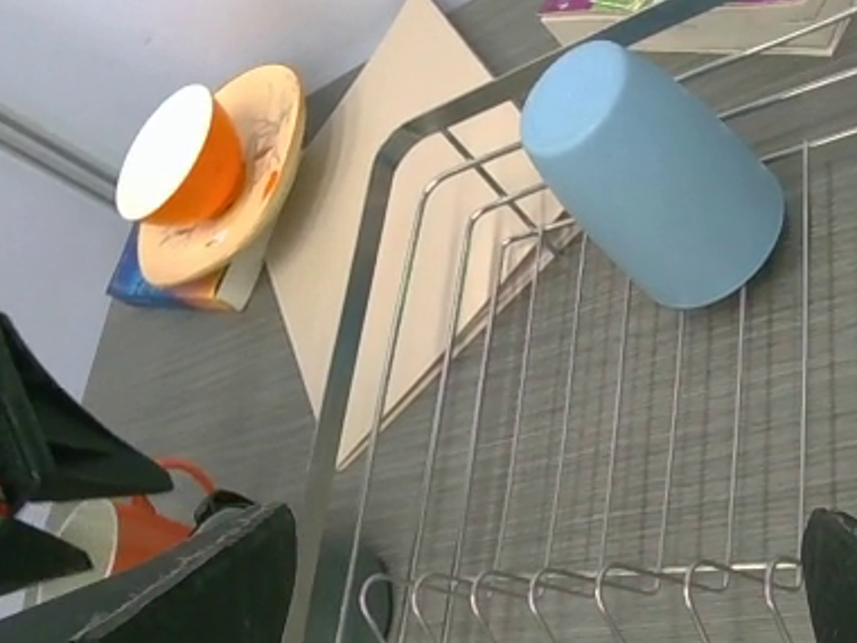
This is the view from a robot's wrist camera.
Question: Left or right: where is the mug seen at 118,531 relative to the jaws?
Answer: Left.

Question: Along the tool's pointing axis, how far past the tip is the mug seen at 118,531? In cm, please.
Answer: 18.4 centimeters.

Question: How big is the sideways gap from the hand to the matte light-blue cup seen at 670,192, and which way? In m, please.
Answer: 0.044 meters right.

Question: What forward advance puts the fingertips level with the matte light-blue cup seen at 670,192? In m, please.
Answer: 0.203 meters.

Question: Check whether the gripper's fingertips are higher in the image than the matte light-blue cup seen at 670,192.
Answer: No.

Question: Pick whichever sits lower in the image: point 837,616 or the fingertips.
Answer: Point 837,616.

